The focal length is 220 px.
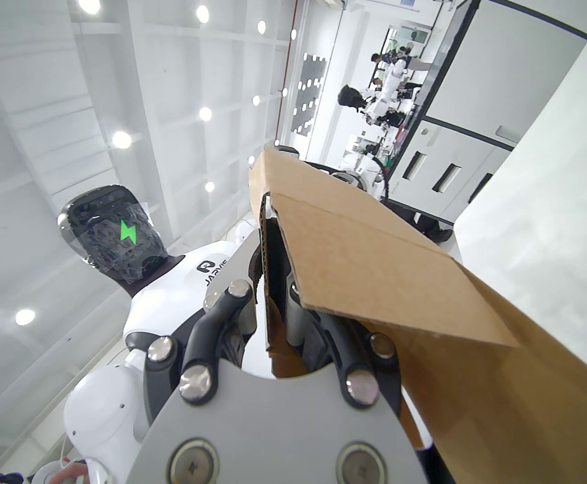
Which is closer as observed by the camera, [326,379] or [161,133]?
[326,379]

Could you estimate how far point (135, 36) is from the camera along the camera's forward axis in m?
2.816

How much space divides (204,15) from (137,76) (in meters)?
1.719

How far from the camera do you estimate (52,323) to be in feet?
10.158

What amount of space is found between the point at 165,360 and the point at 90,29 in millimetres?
4480

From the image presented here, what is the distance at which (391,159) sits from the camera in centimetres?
88.9

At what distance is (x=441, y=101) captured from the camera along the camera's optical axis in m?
0.669

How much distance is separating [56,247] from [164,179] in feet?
5.969

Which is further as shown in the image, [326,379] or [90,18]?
[90,18]

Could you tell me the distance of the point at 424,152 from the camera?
30.79 inches

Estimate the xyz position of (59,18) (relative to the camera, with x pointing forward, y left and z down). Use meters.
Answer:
(2.298, 2.719, -2.709)

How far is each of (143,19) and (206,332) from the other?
4.566m

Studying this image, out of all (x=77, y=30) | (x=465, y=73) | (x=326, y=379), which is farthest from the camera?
(x=77, y=30)

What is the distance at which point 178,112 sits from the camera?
3.730 metres

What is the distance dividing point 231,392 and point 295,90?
23.785ft

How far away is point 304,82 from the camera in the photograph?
5.944m

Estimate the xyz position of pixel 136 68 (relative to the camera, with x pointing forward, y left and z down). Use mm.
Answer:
(2966, 2060, -2398)

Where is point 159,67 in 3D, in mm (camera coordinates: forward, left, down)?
(3234, 1880, -2615)

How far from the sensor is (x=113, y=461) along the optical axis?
10.31 inches

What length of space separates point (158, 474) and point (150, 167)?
175.56 inches

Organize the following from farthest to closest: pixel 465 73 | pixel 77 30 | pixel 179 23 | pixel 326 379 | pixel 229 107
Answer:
1. pixel 229 107
2. pixel 179 23
3. pixel 77 30
4. pixel 465 73
5. pixel 326 379

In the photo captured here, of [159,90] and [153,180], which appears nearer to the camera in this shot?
[159,90]

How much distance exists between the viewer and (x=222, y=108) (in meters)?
4.440
